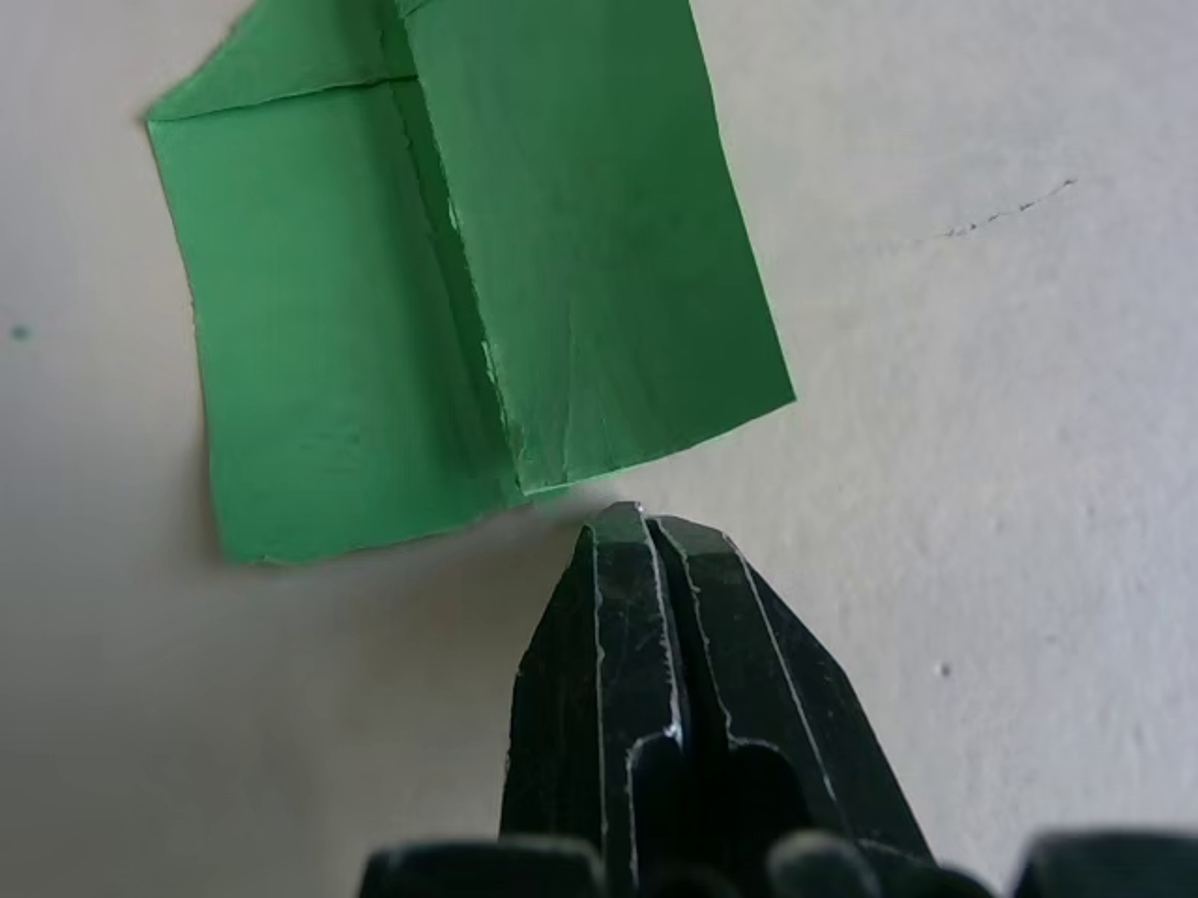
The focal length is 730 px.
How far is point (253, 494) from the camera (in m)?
0.102
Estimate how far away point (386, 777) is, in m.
0.090
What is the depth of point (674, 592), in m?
0.077
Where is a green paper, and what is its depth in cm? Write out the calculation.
Position in the image: (468, 253)
Opposite edges: (195, 298), (731, 189)
Size in the image = sqrt((731 - 195)^2 + (298 - 189)^2) = 547 px
True size: about 8.3 cm
Depth = focal length * true size / size in the image = 730 * 8.3 / 547 = 11.1 cm
